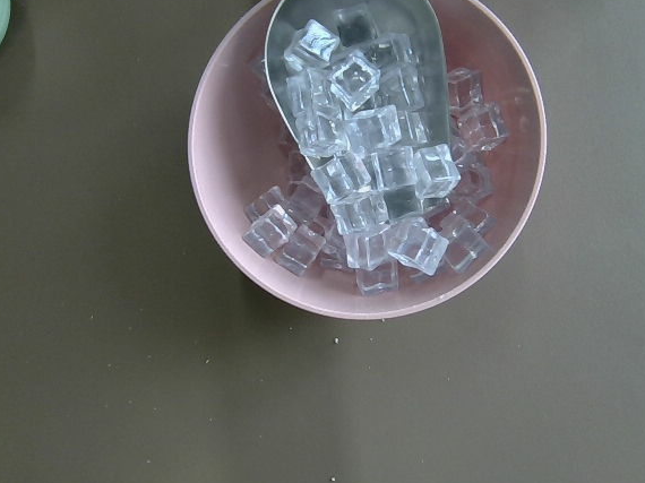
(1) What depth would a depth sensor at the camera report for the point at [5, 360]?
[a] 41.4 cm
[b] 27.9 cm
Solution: a
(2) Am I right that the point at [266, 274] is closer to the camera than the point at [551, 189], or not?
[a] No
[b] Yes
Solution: b
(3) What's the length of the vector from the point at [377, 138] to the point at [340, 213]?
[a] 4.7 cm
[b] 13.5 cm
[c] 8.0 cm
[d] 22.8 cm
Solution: a
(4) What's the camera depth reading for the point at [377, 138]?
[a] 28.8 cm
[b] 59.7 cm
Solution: a
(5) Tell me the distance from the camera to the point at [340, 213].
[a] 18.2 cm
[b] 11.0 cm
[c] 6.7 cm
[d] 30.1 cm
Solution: d
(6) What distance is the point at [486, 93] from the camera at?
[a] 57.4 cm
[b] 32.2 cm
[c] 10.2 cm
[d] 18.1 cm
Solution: b
